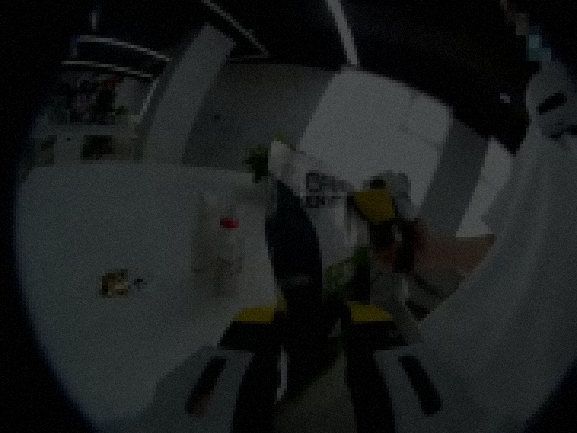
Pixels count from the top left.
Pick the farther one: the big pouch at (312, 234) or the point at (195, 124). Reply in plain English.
It would be the point at (195, 124).
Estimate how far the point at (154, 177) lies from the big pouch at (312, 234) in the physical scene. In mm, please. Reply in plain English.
That's roughly 919 millimetres.
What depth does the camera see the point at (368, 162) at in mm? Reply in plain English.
Its depth is about 2173 millimetres.
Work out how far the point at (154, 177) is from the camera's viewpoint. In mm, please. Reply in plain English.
Somewhere near 651 millimetres.
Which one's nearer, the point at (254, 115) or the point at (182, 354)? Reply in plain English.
The point at (182, 354) is closest.
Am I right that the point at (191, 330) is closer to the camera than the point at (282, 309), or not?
no
